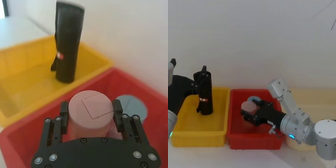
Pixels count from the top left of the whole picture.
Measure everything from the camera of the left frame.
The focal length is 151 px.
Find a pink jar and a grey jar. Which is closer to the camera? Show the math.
Pink jar: at (89, 111), depth ≈ 15.4 cm
Grey jar: at (132, 105), depth ≈ 20.3 cm
Comparison: 15.4 < 20.3
Closer to the camera: pink jar
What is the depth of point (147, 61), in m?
0.295
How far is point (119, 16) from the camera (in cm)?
30.5
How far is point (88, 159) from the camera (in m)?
0.099
